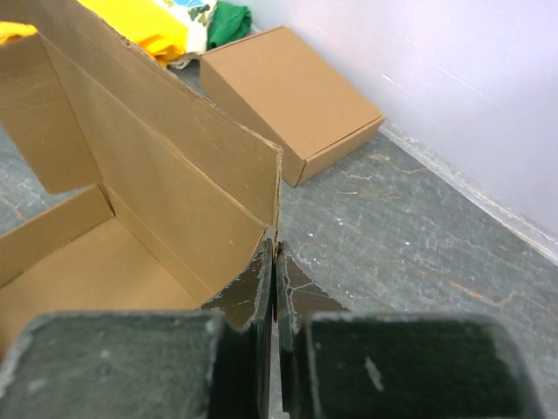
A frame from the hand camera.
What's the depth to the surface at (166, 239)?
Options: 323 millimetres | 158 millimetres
323 millimetres

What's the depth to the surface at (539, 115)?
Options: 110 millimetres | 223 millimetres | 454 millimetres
454 millimetres

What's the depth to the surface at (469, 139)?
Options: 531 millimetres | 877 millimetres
531 millimetres

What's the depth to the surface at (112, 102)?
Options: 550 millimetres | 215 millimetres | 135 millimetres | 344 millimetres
215 millimetres

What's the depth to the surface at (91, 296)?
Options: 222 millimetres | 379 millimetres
379 millimetres

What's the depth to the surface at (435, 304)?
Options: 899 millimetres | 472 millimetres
472 millimetres

